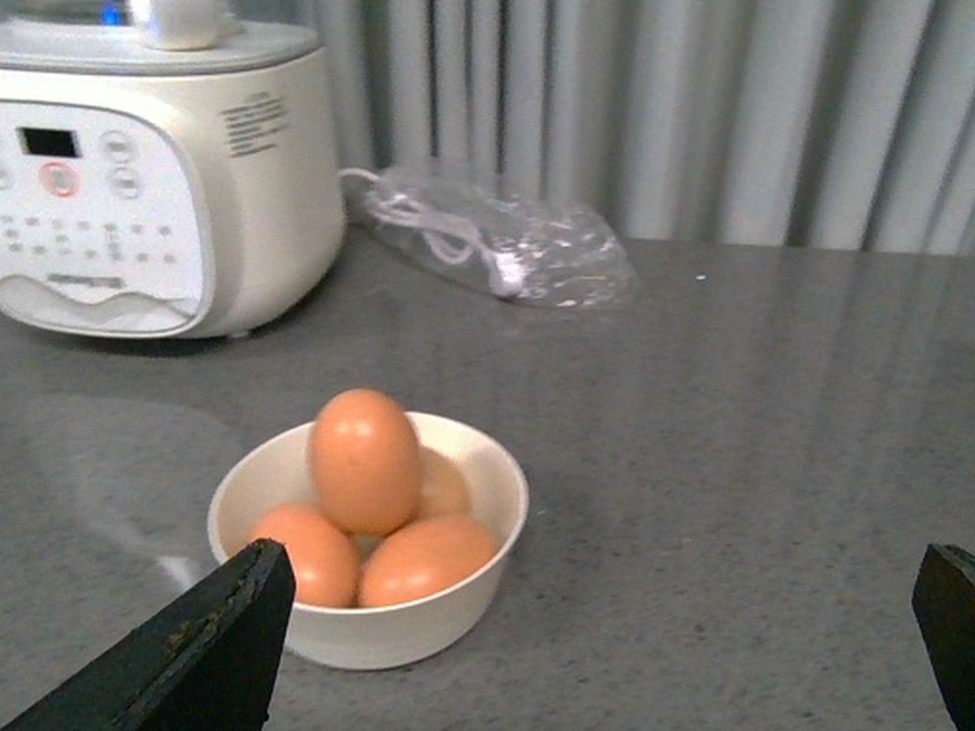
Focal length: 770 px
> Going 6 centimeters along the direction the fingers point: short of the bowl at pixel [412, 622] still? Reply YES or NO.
YES
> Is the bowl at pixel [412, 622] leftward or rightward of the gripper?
left
